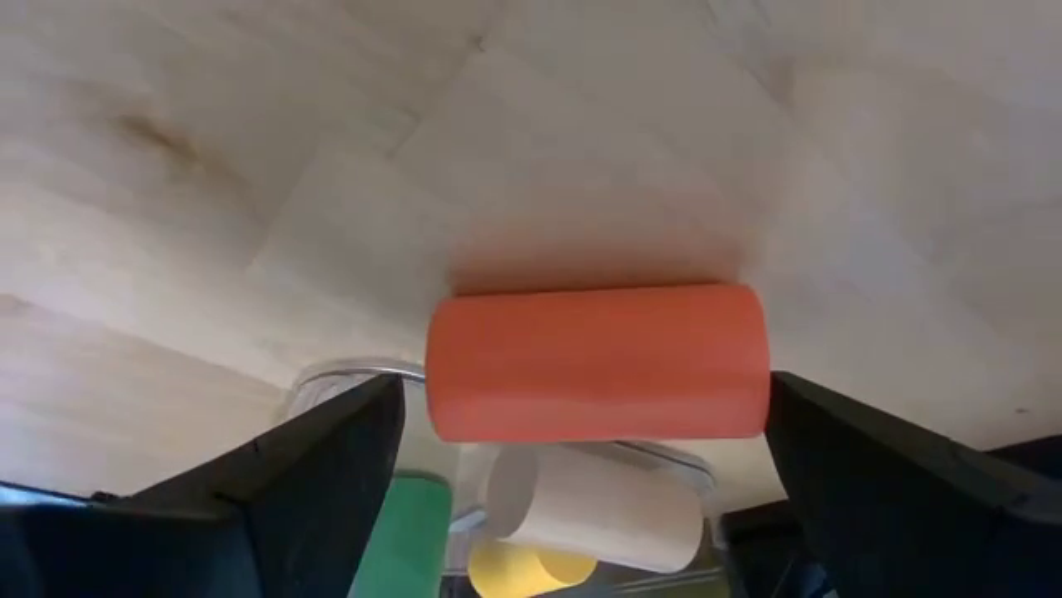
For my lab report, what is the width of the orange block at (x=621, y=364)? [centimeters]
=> It's about 2.7cm across.
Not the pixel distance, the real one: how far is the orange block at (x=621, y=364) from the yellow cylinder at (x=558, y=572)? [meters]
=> My estimate is 0.119m.
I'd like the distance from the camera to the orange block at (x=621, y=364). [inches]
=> Estimated at 3.7in.
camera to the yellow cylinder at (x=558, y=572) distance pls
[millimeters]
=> Around 182mm.
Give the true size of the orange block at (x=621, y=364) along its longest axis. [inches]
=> Looks like 2.4in.
